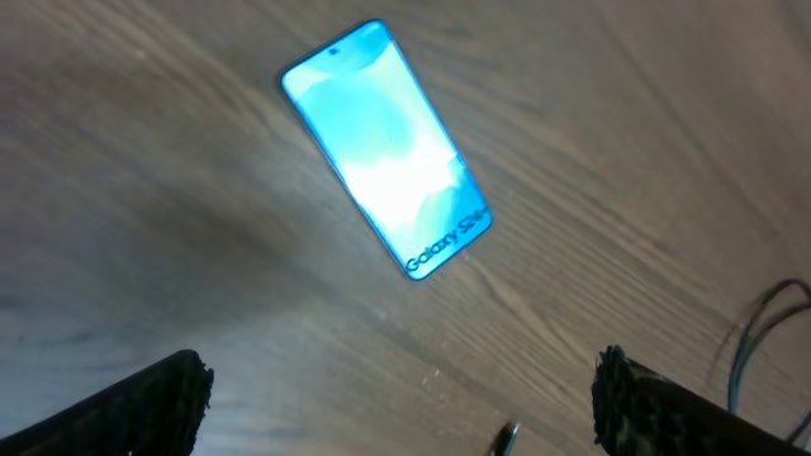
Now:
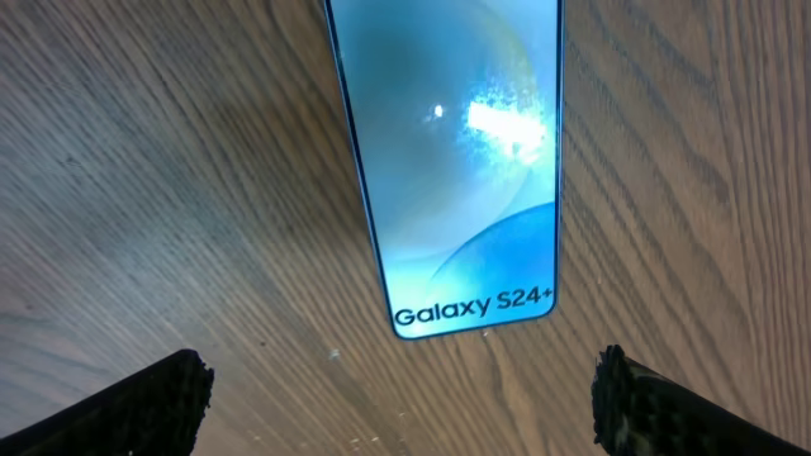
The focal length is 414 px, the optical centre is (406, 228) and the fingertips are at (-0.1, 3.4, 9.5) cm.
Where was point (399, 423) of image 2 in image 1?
[446, 352]
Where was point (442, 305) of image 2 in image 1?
[430, 246]
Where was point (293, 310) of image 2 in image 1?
[344, 297]
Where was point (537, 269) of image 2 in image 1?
[470, 198]
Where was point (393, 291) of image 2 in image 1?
[397, 249]
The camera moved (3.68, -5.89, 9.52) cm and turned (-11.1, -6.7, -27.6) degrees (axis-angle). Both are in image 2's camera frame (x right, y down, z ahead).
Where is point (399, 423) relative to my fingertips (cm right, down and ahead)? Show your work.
In image 1: (446, 352)
Lens distortion: small
Corrected for the turn = (446, 352) rotated by (11.1, 6.7, 27.6) degrees = (449, 287)
Shift in y = 287 − 423 = -136 px
Pixels from centre = 287 − 228 = 59 px
Depth = (focal length × move down − pixels from centre × move ahead) / shift = (414 × (-5.89) − 59 × 9.52) / (-136) = (-2438.46 − 561.68) / (-136) = -3000.14 / (-136) = 22.1 cm
Right of the camera = (x − centre x) × depth / focal length = (399 − 406) × 22.1 / 414 = -0.4 cm
Down from the camera = (y − centre y) × depth / focal length = (423 − 228) × 22.1 / 414 = 10.4 cm
Offset = (right, down, depth) − fingertips = (-0.4, 10.4, 22.1) − (-0.1, 3.4, 9.5) = (-0.3, 7.0, 12.6) cm
Between the fingers? no
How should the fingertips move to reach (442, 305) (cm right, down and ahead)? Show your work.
In image 1: (430, 246)
Lens distortion: small
Corrected for the turn = (430, 246) rotated by (11.1, 6.7, 27.6) degrees = (486, 189)
Shift in y = 189 − 305 = -116 px
Pixels from centre = 189 − 228 = -39 px
Depth = (focal length × move down − pixels from centre × move ahead) / shift = (414 × (-5.89) − (-39) × 9.52) / (-116) = (-2438.46 − (-371.28)) / (-116) = -2067.18 / (-116) = 17.8 cm
Right of the camera = (x − centre x) × depth / focal length = (442 − 406) × 17.8 / 414 = 1.5 cm
Down from the camera = (y − centre y) × depth / focal length = (305 − 228) × 17.8 / 414 = 3.3 cm
Offset = (right, down, depth) − fingertips = (1.5, 3.3, 17.8) − (-0.1, 3.4, 9.5) = (1.6, -0.1, 8.3) cm
Between the fingers? no
